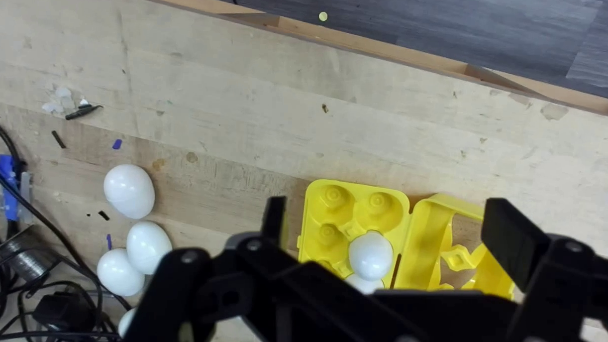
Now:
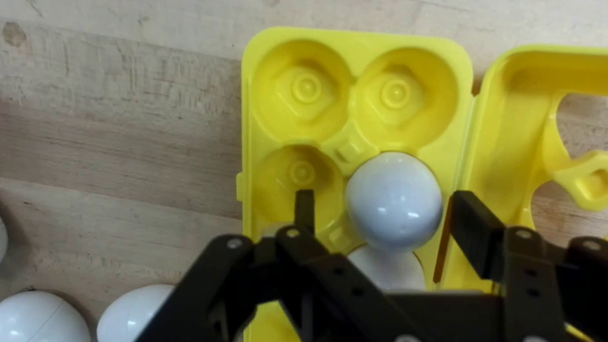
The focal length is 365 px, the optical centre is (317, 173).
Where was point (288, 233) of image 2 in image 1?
on the gripper
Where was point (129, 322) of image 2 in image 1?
hidden
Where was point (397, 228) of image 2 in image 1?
[369, 272]
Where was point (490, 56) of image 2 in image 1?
[424, 188]
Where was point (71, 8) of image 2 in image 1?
[222, 149]
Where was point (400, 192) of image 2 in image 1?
[372, 255]
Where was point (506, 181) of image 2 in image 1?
[430, 246]
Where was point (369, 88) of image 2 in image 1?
[363, 202]
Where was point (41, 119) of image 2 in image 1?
[197, 195]
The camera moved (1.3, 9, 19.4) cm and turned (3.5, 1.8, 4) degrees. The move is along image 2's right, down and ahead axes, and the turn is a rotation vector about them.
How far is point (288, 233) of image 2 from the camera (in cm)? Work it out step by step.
Same point in image 1: it moves with the camera, so can't triangulate
Depth by eye: about 12.0 cm
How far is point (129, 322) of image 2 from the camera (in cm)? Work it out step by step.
Same point in image 1: hidden, so can't triangulate
Depth by eye: about 20.9 cm
